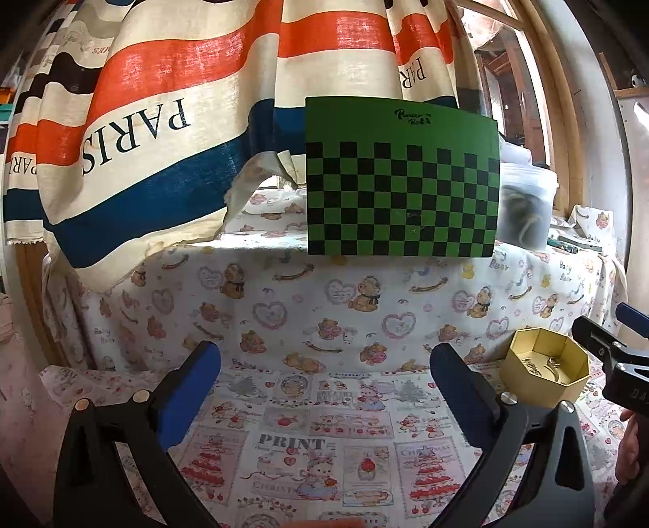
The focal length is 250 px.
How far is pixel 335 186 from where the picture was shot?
0.19 metres

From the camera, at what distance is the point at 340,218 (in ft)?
0.64

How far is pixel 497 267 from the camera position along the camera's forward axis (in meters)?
0.22

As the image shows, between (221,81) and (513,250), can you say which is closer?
(221,81)

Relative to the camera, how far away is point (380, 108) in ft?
0.53

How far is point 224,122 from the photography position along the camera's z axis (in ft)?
0.69

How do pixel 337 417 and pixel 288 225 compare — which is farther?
pixel 288 225

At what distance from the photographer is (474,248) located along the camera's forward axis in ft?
0.64

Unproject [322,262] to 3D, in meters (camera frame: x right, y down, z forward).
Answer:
(-0.001, -0.008, 0.228)

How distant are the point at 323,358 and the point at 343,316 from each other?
0.183 feet

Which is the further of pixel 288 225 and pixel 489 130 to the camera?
pixel 288 225

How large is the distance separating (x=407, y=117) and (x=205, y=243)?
228 mm

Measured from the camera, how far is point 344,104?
16.2 cm

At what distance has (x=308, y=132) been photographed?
6.78 inches

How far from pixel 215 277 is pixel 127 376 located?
0.650 feet

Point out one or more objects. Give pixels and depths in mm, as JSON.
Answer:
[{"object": "printed cloth", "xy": [292, 442], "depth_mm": 167}]

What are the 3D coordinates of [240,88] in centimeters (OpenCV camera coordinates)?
(-8.7, -19.3, 20.0)

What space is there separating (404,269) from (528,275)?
0.17m
